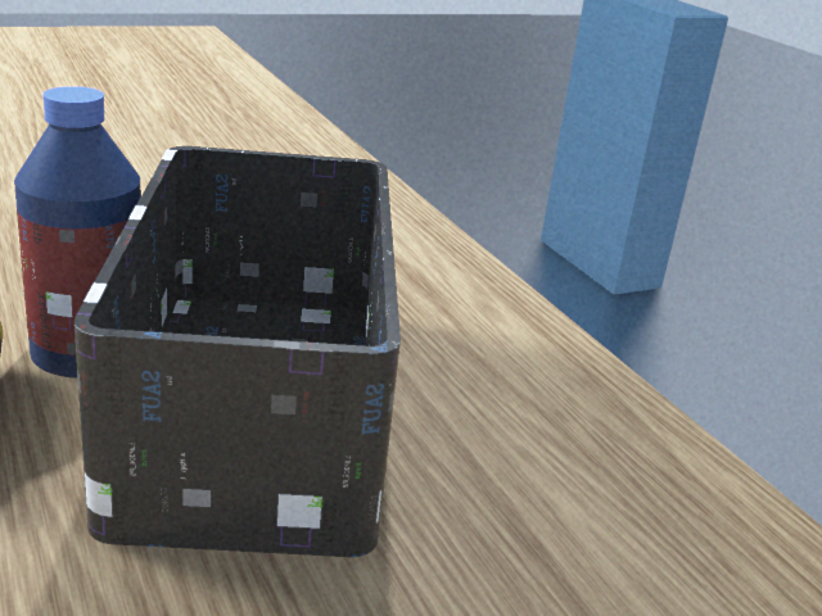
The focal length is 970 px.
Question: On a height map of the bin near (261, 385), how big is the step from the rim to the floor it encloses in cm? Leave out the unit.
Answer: 10

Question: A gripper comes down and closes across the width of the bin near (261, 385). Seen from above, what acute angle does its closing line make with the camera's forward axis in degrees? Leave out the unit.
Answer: 87

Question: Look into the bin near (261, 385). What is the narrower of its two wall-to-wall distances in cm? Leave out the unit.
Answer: 12

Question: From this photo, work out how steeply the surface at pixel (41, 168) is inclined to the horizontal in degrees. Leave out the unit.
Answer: 57

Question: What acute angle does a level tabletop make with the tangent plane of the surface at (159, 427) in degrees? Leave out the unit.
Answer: 90

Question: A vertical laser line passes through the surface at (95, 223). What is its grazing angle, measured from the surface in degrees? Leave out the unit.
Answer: 1

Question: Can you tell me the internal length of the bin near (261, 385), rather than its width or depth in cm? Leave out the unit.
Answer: 22

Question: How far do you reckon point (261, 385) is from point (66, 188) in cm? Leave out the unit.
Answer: 18

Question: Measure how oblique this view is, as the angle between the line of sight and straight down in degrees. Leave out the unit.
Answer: 63

